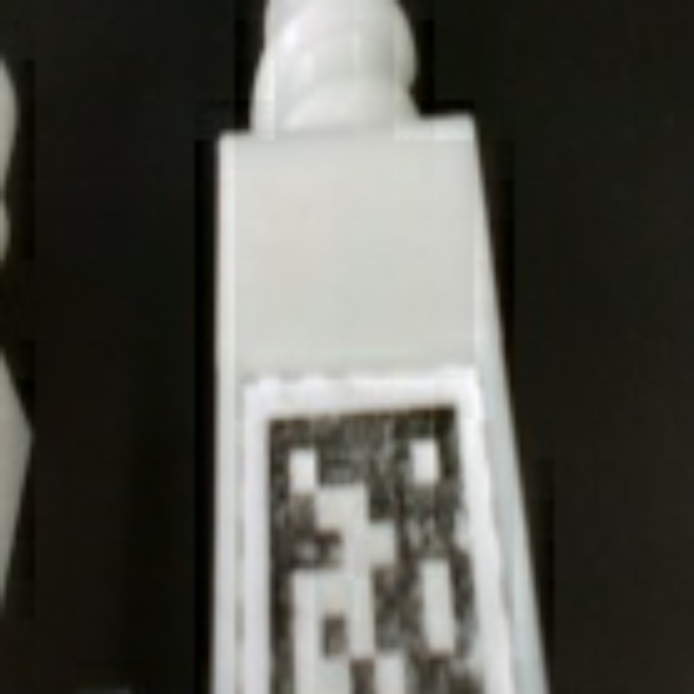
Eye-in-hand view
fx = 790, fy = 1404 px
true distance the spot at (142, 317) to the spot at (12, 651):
3.2 cm
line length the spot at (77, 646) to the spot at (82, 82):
5.7 cm
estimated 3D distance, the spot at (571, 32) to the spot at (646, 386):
4.0 cm
